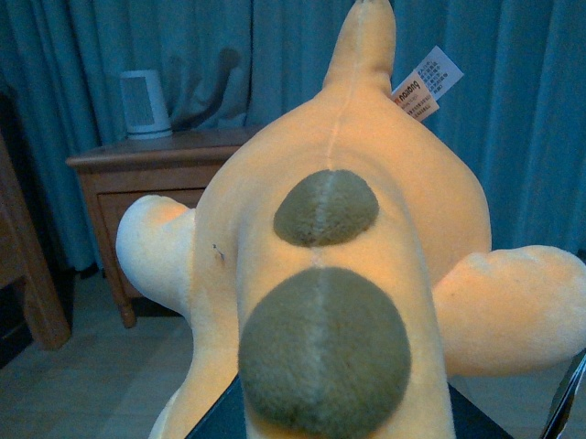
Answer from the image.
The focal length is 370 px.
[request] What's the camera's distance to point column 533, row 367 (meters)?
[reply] 0.10 m
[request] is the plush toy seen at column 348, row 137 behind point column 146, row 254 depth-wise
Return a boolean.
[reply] false
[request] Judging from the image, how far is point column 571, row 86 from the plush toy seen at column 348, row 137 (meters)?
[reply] 1.22 m
